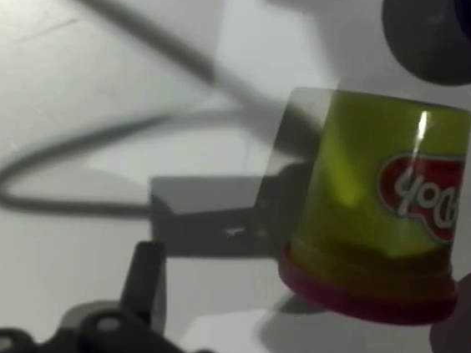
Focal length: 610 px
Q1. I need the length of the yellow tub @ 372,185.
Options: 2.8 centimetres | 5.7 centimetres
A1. 5.7 centimetres

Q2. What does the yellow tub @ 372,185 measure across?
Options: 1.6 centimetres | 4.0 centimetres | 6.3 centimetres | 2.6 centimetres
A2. 4.0 centimetres

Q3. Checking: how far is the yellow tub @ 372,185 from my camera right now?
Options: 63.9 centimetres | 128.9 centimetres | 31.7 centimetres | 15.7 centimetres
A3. 15.7 centimetres

